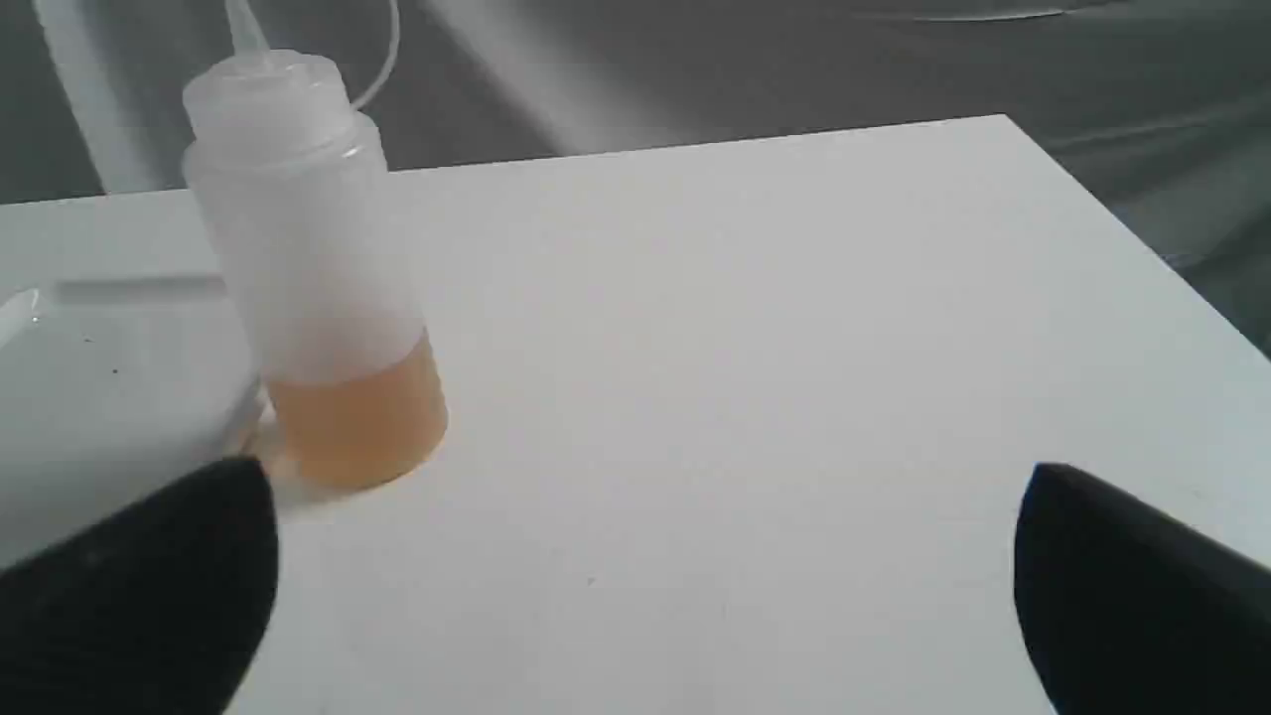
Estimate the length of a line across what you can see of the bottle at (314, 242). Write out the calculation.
Actual size: about 18.1 cm
Endpoints: (244, 53), (401, 474)
Size in pixels = sqrt((401 - 244)^2 + (474 - 53)^2) = 449 px
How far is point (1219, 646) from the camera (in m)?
0.08
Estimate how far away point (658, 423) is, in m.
0.41
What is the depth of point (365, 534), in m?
0.36
